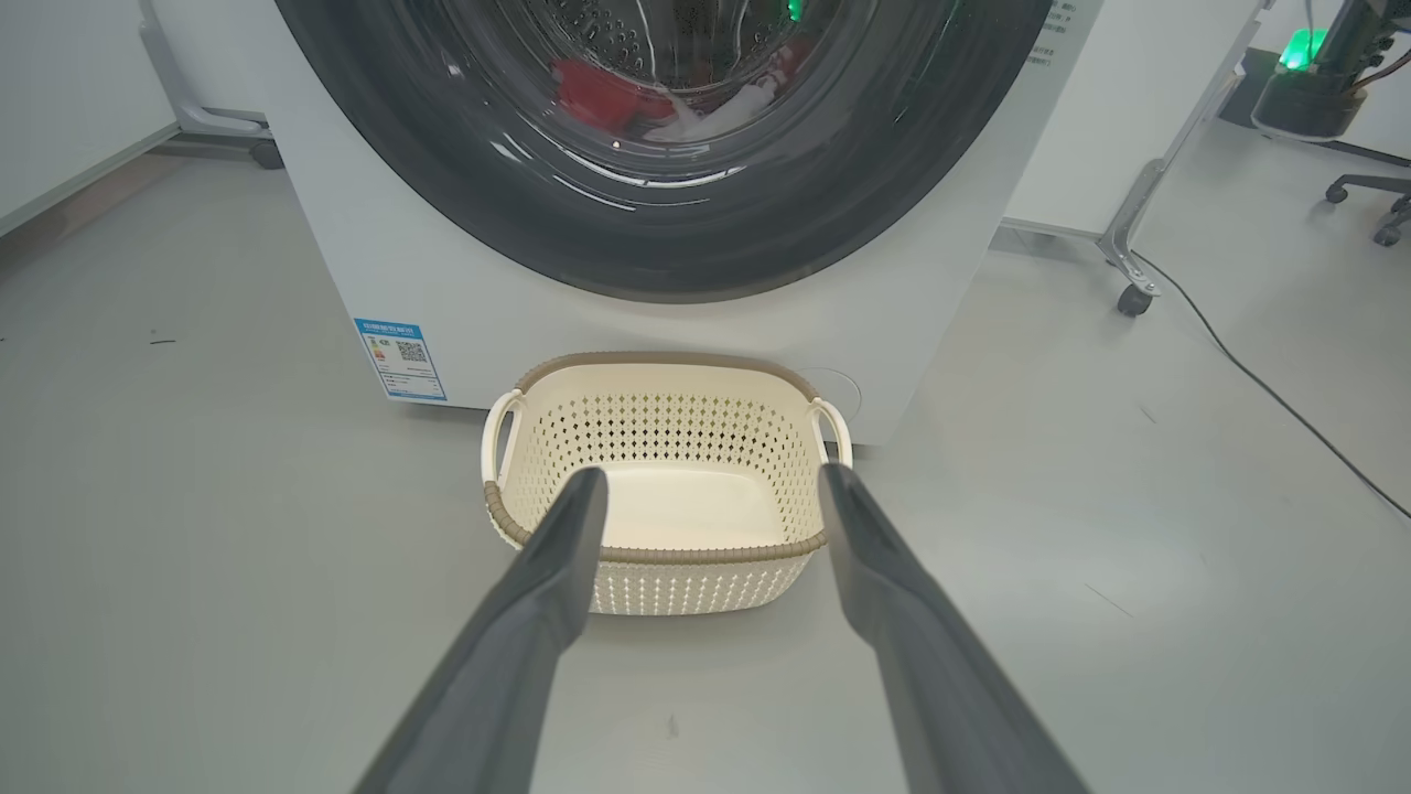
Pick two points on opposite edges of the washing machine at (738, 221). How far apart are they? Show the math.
True size ≈ 58.3 cm
Edges: (309, 221), (999, 221)
Size in pixels = 999 - 309 = 690 px
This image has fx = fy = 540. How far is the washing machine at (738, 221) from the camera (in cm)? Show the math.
Depth = focal length * true size / size in pixels = 540 * 58.3 / 690 = 45.6 cm
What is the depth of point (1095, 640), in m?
0.507
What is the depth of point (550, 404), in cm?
51.9
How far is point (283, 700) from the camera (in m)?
0.395
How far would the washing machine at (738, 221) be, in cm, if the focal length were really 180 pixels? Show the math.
Depth = focal length * true size / size in pixels = 180 * 58.3 / 690 = 15.2 cm
